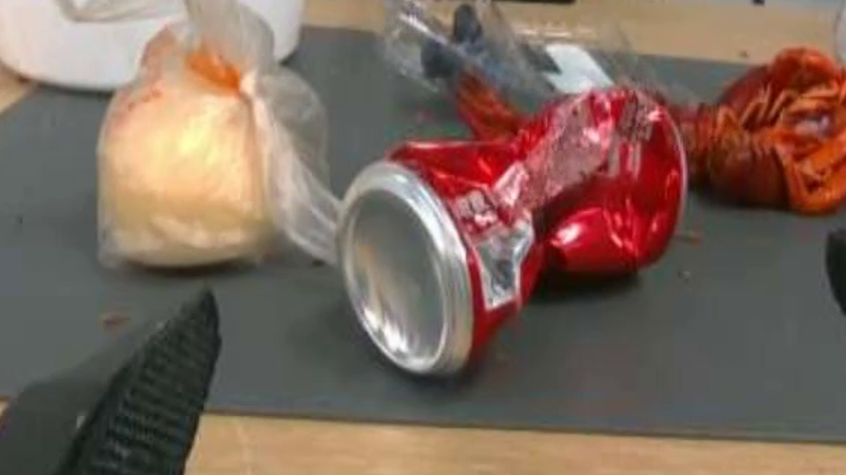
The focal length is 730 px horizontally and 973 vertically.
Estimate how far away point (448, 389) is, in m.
0.239
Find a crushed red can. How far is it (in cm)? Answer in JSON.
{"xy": [454, 228], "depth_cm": 21.5}
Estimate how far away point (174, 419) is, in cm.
10.2
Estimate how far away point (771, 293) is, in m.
0.304
